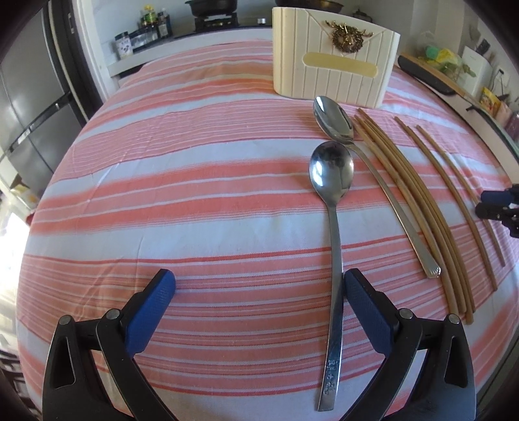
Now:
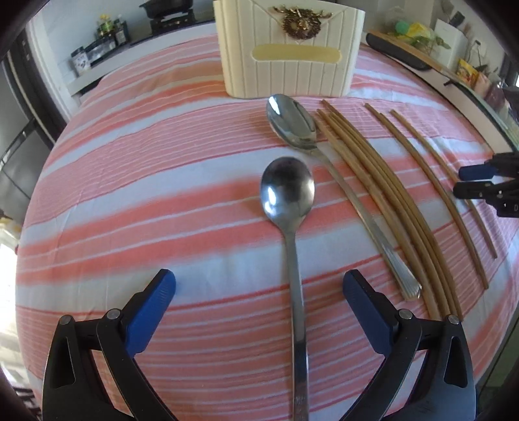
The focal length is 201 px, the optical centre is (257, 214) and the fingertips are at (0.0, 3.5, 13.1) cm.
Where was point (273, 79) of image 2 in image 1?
[318, 84]
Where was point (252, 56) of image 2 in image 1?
[303, 61]
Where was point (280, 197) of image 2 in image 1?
[327, 170]
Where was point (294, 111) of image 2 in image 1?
[336, 111]
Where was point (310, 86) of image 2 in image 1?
[349, 95]
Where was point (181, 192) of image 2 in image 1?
[234, 161]
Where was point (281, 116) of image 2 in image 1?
[325, 113]
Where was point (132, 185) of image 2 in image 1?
[184, 151]
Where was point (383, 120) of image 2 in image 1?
[410, 132]
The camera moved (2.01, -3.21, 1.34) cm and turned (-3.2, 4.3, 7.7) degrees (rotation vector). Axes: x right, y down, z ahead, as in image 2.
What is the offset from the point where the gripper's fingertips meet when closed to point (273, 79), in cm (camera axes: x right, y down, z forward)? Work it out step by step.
Same point in image 1: (318, 84)
Lens distortion: too large to triangulate
Depth by eye: about 18.3 cm
Right of the camera: about 1.7 cm
Down from the camera: about -14.7 cm
Offset = (right, down, depth) - fingertips = (1.7, -14.7, 18.3) - (0.0, 3.5, 13.1) = (1.7, -18.2, 5.2) cm
Between the fingers? no
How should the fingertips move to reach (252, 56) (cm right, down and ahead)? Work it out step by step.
Same point in image 1: (303, 61)
Lens distortion: too large to triangulate
Depth by eye: about 15.7 cm
Right of the camera: about -0.5 cm
Down from the camera: about -16.0 cm
Offset = (right, down, depth) - fingertips = (-0.5, -16.0, 15.7) - (0.0, 3.5, 13.1) = (-0.5, -19.5, 2.6) cm
Between the fingers? no
